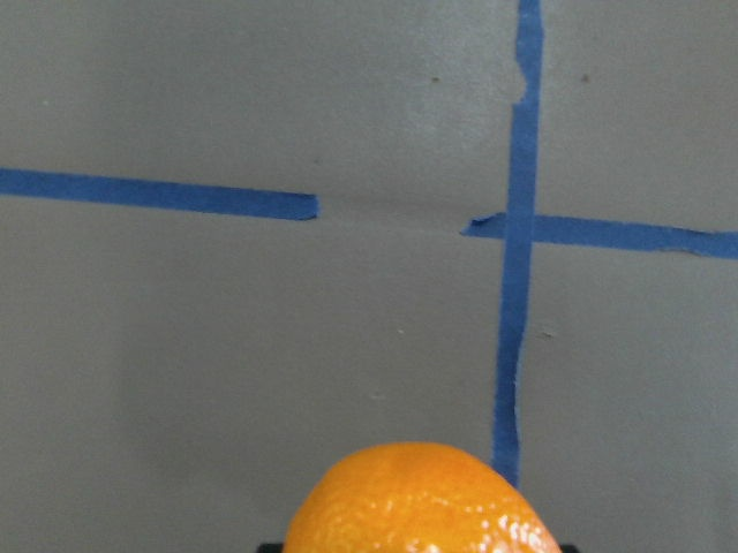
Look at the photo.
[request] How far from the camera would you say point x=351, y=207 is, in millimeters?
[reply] 196 millimeters.
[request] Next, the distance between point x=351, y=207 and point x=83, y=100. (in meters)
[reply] 0.110 meters.
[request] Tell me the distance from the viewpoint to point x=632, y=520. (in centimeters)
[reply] 18.3 centimeters.
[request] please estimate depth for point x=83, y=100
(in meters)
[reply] 0.201 meters.
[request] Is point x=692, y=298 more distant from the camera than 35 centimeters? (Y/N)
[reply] N.
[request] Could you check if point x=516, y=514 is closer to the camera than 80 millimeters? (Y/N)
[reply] N.
